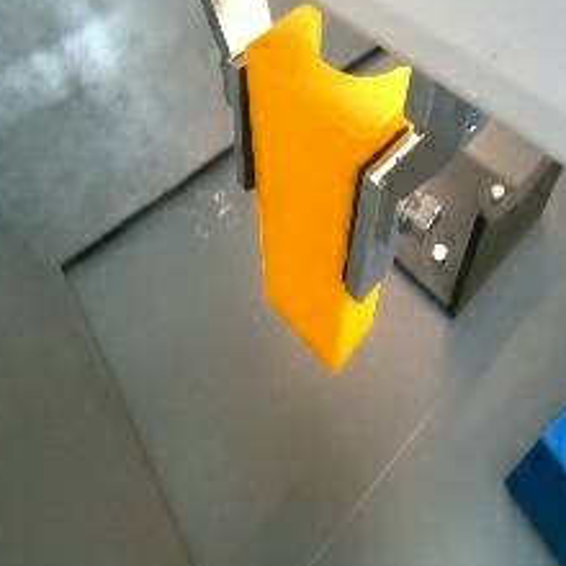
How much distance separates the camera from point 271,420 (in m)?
0.257

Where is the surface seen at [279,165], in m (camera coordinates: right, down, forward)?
(-0.001, -0.029, 0.136)

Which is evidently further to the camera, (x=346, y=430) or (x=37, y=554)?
(x=346, y=430)

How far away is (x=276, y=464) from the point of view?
243 millimetres

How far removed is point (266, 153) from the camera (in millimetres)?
137

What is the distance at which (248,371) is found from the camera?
27.5 cm

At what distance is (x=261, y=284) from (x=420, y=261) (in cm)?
12.2

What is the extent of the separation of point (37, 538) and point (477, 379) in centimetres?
25.4

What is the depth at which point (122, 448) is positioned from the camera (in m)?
0.235

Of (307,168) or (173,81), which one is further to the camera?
(173,81)

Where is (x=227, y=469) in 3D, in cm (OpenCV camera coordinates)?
(-3.4, 8.5, 24.3)

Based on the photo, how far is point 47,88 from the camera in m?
0.322

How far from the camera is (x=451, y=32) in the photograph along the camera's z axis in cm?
6.7

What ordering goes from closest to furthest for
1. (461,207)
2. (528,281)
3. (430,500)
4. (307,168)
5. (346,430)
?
1. (307,168)
2. (430,500)
3. (346,430)
4. (528,281)
5. (461,207)

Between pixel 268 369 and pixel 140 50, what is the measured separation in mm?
239

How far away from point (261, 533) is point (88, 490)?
94 millimetres

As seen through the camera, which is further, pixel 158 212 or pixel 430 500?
pixel 158 212

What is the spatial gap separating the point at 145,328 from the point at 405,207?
0.236 meters

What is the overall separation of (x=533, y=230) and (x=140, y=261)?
1.049 feet

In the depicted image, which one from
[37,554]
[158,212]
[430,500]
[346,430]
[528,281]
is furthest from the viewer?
[158,212]

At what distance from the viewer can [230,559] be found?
0.218 m

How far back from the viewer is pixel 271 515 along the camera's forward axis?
0.228 metres

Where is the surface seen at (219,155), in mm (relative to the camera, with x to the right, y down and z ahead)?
(-59, -89, 379)
